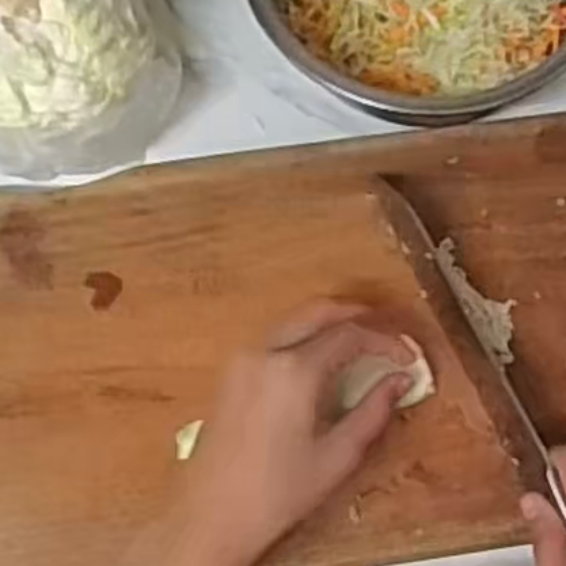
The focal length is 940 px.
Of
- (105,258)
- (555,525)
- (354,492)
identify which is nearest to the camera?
(555,525)

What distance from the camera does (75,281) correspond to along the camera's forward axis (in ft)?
1.69

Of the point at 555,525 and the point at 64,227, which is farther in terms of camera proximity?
the point at 64,227

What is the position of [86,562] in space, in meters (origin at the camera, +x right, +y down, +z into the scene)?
(-0.098, 0.140, 0.473)

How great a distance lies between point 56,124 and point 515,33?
0.25 metres

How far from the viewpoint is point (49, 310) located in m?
0.51

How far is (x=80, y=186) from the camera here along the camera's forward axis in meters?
0.53

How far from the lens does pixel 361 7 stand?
0.55m

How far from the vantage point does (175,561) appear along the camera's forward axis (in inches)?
16.13

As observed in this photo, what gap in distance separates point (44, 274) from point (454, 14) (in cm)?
25.9

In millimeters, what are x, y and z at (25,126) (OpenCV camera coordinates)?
(-131, -78, 520)

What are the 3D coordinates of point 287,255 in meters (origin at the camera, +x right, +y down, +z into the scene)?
(0.003, -0.014, 0.504)

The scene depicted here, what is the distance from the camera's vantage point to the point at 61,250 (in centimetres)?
51.8

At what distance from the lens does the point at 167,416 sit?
1.605 ft

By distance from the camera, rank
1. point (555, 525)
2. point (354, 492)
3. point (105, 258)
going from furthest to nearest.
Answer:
point (105, 258) → point (354, 492) → point (555, 525)

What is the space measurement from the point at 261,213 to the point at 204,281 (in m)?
0.05

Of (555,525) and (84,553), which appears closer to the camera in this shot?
(555,525)

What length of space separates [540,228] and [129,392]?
0.23 m

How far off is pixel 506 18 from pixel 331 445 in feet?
0.86

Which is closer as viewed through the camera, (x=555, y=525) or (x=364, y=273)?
(x=555, y=525)

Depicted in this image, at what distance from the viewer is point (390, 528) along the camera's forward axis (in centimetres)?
46.3

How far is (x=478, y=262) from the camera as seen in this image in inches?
19.59

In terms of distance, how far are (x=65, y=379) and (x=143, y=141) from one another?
0.471ft
